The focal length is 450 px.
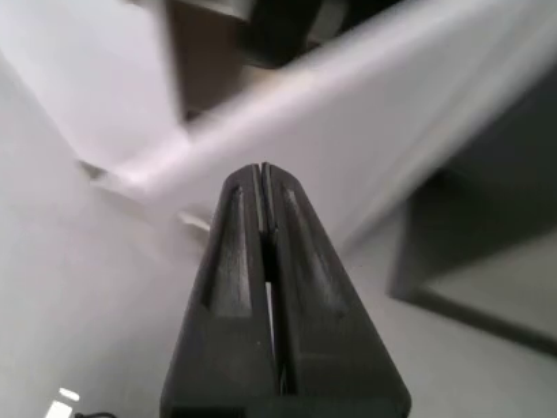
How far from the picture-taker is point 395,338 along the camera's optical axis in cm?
107.2

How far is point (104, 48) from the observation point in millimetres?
492

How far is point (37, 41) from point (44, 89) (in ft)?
0.479

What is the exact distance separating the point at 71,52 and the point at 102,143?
316 mm

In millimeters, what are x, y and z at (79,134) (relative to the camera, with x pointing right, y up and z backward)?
(-379, 142, -805)

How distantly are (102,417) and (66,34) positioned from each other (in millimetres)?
848

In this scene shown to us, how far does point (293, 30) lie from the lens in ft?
1.472

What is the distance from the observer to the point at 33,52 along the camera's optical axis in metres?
0.551

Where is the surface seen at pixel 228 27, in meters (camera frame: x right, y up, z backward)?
(-0.053, 0.186, -0.451)

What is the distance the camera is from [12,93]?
1.156m

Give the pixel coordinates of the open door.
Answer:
(341, 89)

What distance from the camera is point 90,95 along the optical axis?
63.3cm

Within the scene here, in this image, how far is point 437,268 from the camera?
2.754 ft

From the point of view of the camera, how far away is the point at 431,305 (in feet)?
3.479

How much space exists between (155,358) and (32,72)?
69.0 cm
